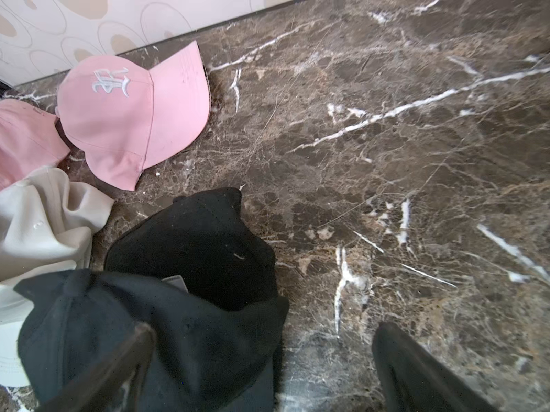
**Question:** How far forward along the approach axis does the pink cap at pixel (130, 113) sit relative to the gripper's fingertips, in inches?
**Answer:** That'd be 10.0in.

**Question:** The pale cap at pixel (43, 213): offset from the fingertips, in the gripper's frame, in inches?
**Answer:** Go 10.3in to the left, 1.6in down and 6.8in forward.

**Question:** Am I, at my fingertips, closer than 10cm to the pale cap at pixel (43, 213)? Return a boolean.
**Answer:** False

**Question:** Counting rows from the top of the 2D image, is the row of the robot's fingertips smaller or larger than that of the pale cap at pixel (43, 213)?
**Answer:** The row number is larger for the robot's fingertips.

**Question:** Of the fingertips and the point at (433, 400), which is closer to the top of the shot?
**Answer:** The fingertips are closer to the top edge than the point at (433, 400).

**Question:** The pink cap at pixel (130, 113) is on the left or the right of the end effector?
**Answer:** I'd say left.

